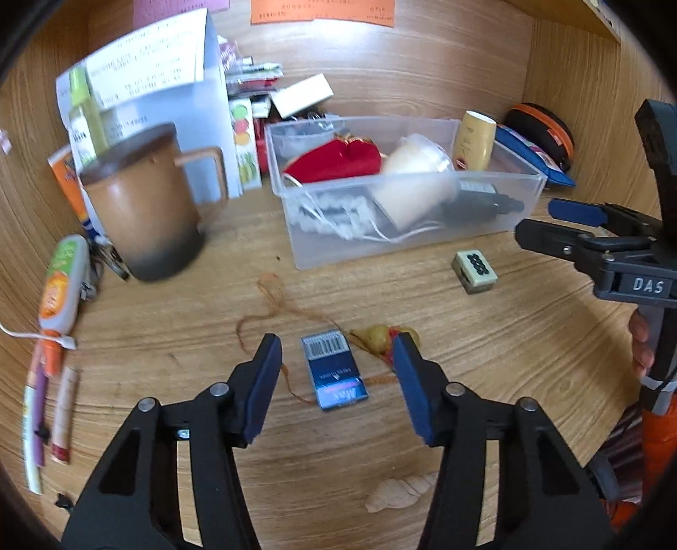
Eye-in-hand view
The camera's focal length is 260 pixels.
If a depth cutoff kept only the closer of the yellow charm and the shell, would the yellow charm be cut out?
Answer: yes
If the brown lidded mug is towed to the right on screen, is it being pulled toward the shell?
Answer: yes
Would it be a mistake to say the shell is farther from the camera than the yellow charm?
Answer: yes
Mirror this picture across its vertical midline: is the brown lidded mug now left or right of centre?
Answer: right
